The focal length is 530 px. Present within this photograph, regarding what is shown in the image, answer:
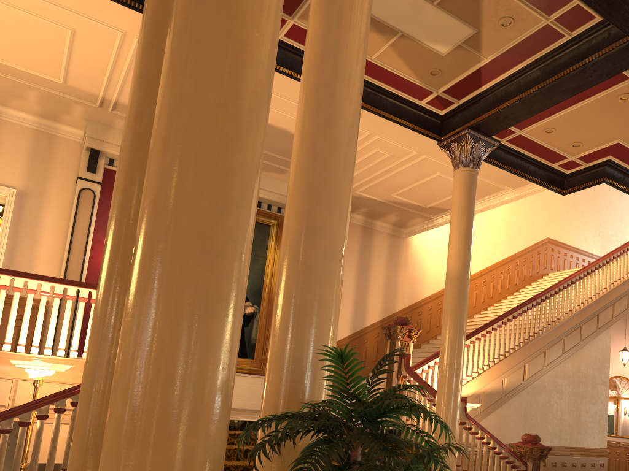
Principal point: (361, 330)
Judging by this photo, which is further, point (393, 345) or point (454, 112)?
point (393, 345)

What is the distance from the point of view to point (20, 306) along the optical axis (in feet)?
29.8

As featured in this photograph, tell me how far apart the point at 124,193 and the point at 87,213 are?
8202 millimetres

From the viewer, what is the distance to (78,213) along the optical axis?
9.34 meters

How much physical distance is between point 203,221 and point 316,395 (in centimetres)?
129

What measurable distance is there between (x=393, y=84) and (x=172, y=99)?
20.9 ft

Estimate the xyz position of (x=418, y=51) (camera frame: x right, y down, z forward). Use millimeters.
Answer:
(707, -3431, 6565)

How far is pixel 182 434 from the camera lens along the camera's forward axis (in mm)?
1468

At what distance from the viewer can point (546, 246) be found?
16.7 meters

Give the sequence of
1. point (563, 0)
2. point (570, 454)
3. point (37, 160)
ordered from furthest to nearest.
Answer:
point (570, 454) > point (37, 160) > point (563, 0)

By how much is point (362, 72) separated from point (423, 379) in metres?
5.65

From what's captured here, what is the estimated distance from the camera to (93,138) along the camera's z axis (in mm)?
9276

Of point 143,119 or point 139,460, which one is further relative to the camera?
point 143,119

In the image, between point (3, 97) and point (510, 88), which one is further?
point (3, 97)

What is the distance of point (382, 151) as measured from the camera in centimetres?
946

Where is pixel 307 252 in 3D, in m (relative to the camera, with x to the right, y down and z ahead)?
(-0.25, -0.39, 2.69)

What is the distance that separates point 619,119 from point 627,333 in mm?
10651

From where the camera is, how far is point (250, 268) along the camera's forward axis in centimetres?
1109

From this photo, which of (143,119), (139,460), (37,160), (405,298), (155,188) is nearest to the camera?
(139,460)

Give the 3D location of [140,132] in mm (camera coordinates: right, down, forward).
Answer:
(-943, -853, 2301)

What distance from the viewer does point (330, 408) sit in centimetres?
221

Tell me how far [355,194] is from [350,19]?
29.0 ft

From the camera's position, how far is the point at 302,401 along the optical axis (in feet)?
8.52
